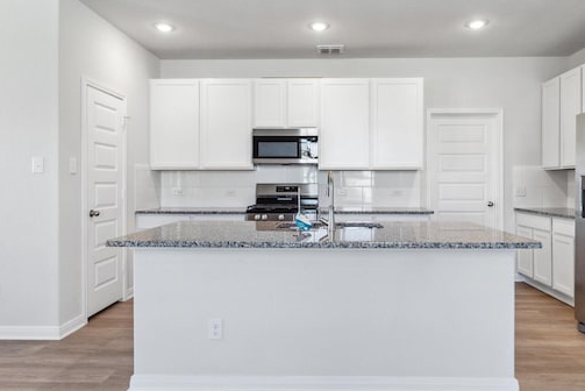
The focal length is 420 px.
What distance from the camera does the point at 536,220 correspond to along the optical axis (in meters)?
4.15

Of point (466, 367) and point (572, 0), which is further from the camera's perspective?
point (572, 0)

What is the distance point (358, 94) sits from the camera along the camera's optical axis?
4430 mm

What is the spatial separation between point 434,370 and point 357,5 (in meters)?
2.70

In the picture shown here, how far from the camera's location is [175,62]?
5.01 metres

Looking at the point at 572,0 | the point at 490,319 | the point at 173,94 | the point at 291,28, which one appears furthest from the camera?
the point at 173,94

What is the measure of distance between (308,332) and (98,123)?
261 centimetres

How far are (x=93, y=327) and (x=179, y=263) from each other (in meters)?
1.60

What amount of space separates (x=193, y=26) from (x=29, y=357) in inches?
114

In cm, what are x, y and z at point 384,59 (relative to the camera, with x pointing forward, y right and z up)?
(476, 104, 153)

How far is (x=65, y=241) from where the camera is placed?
3.27 meters

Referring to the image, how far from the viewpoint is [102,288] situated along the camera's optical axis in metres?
3.81

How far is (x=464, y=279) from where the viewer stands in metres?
2.21

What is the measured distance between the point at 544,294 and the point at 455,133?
76.8 inches

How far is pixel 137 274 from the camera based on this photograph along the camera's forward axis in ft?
7.68

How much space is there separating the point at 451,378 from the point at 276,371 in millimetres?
936

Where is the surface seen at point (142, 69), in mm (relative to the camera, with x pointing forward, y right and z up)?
(4549, -1570, 1326)

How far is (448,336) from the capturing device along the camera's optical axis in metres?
2.22

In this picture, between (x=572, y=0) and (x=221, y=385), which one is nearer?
(x=221, y=385)

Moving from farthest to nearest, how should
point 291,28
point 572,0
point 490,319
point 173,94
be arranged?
point 173,94 > point 291,28 > point 572,0 > point 490,319

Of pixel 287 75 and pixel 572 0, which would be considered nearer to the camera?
pixel 572 0

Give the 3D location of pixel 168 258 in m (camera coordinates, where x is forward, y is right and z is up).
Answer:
(2.32, -0.67, -0.34)

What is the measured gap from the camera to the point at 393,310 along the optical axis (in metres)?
2.24
